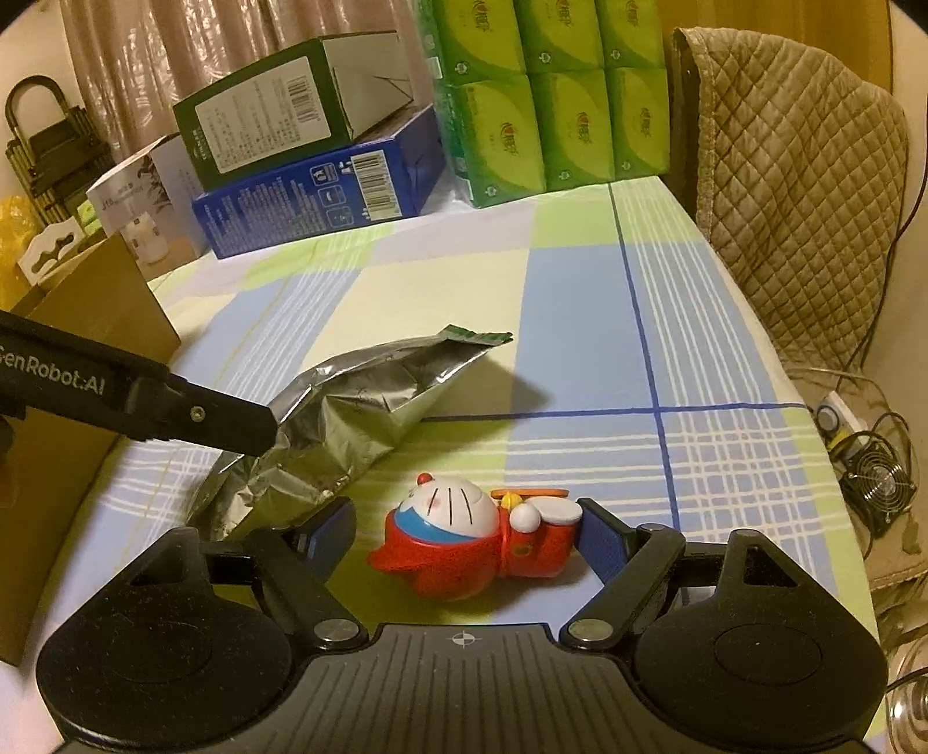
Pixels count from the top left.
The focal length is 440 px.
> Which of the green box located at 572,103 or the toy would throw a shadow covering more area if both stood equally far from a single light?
the green box
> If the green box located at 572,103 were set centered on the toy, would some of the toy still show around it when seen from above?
no
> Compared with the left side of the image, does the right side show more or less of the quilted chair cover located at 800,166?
more
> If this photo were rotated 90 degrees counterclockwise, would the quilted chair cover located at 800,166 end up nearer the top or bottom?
top
